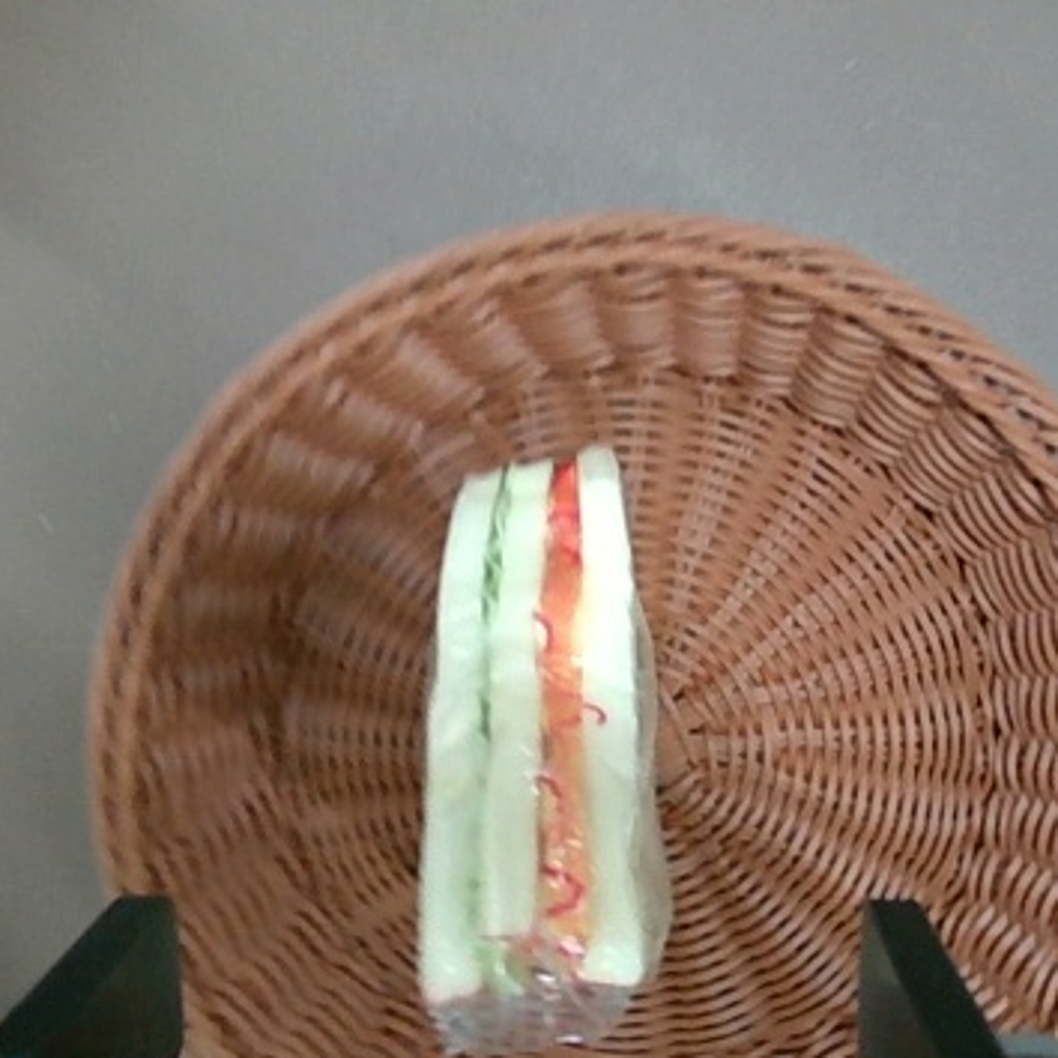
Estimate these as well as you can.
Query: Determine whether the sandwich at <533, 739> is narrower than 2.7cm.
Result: No
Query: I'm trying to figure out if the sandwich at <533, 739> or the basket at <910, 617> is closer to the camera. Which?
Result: The sandwich
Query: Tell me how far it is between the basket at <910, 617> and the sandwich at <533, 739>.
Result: ~135mm
